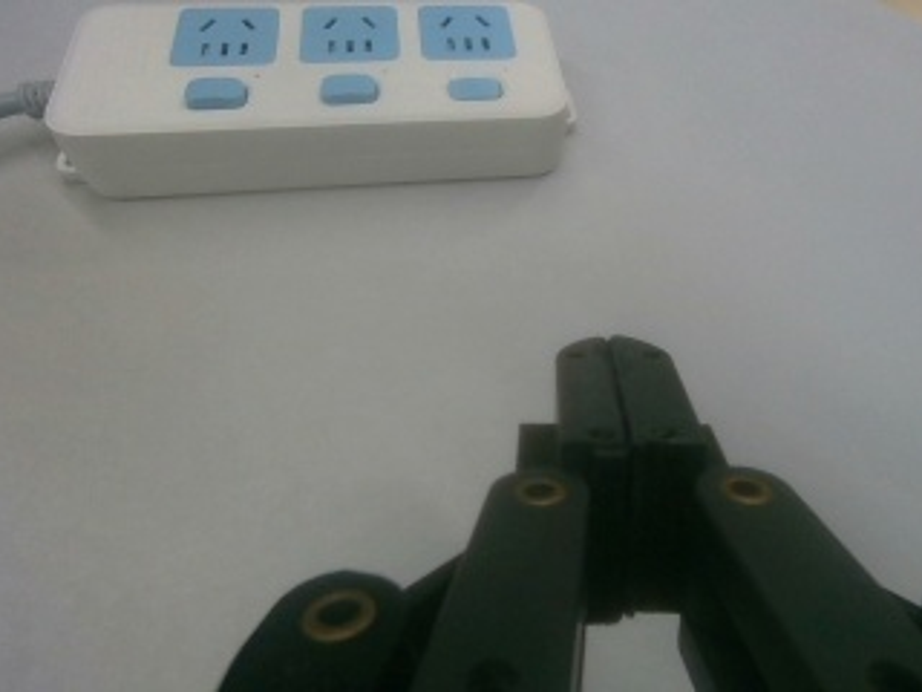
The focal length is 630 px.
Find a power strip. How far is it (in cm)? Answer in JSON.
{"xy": [220, 96], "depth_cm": 19.9}
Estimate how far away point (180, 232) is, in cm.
20.9
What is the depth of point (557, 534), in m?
0.064
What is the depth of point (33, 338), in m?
0.184
